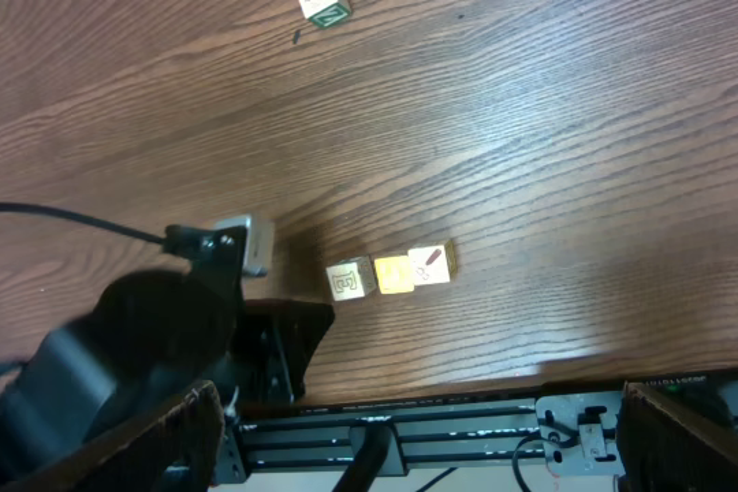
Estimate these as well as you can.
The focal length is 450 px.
The block near <349, 274> is on the left or the right of the end effector?
1. left
2. right
1.

Along the line the hand is pointing, how far ahead of the fingertips does the block near <349, 274> lie?
1. 493 millimeters
2. 930 millimeters
3. 1755 millimeters
4. 261 millimeters
4.

